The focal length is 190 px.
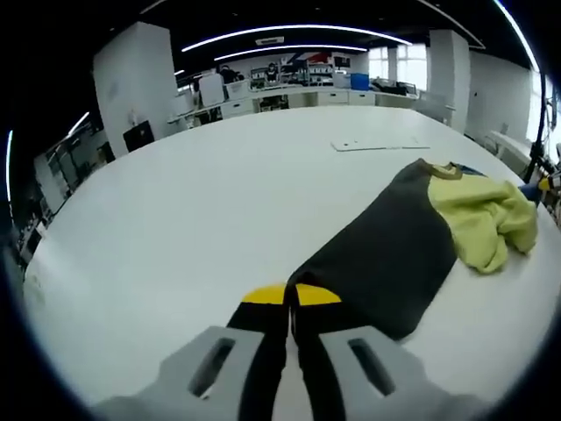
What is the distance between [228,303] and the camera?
0.159m

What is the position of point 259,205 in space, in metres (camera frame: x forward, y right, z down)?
(0.281, -0.044, -0.002)

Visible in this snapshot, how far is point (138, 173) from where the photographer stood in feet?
1.659

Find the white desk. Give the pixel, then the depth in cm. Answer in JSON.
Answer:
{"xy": [193, 201], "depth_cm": 31.7}

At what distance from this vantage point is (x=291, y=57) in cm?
430.8

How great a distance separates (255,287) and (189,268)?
0.091 meters

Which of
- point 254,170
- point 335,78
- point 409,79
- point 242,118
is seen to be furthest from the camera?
point 409,79

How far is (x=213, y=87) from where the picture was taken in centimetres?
170.1

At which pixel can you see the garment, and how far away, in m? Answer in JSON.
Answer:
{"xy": [412, 237], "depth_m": 0.166}

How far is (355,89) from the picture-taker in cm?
200.1

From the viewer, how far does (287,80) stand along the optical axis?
4.696 metres

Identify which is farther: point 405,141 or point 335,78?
point 335,78

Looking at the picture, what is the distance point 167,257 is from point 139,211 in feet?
0.660

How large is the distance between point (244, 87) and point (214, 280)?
2237 millimetres

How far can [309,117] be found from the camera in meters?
0.681

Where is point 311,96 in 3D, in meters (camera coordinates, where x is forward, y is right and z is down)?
(2.155, 0.309, -1.468)

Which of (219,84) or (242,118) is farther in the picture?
(219,84)

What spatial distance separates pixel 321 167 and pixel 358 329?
12.21 inches

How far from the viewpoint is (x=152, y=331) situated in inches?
4.90
